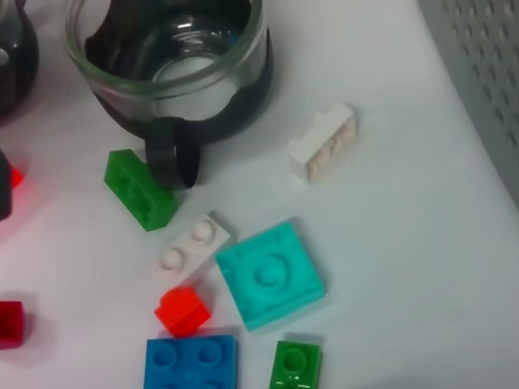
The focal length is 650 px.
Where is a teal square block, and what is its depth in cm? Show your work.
Location: (273, 279)
Endpoints: (232, 293), (309, 257)
Apparent size = √((309 - 232)² + (293 - 257)²) = 85 px
Physical size ≈ 3.1 cm
Depth = focal length · physical size / apparent size = 650 · 3.1 / 85 = 23.7 cm
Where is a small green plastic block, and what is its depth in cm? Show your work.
Location: (152, 203)
Endpoints: (108, 158), (169, 221)
Apparent size = √((169 - 108)² + (221 - 158)²) = 88 px
Physical size ≈ 3.4 cm
Depth = focal length · physical size / apparent size = 650 · 3.4 / 88 = 25.1 cm
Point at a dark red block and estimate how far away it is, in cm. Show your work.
Location: (11, 308)
Endpoints: (12, 301), (12, 347)
Apparent size = 347 - 301 = 46 px
Physical size ≈ 1.7 cm
Depth = focal length · physical size / apparent size = 650 · 1.7 / 46 = 24.0 cm
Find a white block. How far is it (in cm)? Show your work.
Location: (330, 133)
Endpoints: (294, 169), (351, 109)
Apparent size = √((351 - 294)² + (169 - 109)²) = 83 px
Physical size ≈ 3.4 cm
Depth = focal length · physical size / apparent size = 650 · 3.4 / 83 = 26.6 cm
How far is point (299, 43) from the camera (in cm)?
29.6
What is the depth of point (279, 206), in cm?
26.5
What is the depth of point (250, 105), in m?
0.262
